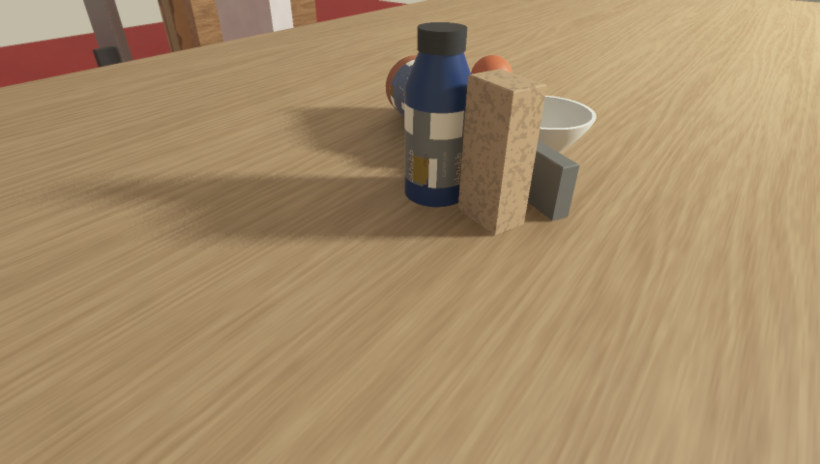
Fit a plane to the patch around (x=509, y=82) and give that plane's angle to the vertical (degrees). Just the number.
90
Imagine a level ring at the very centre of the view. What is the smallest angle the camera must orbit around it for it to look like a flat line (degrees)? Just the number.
34
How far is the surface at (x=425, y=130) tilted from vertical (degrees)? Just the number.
0
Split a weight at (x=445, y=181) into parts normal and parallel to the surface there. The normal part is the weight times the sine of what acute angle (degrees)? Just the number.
0
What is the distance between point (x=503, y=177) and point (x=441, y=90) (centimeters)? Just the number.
6.4
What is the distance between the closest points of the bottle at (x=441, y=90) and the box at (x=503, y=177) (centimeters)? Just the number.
0.7
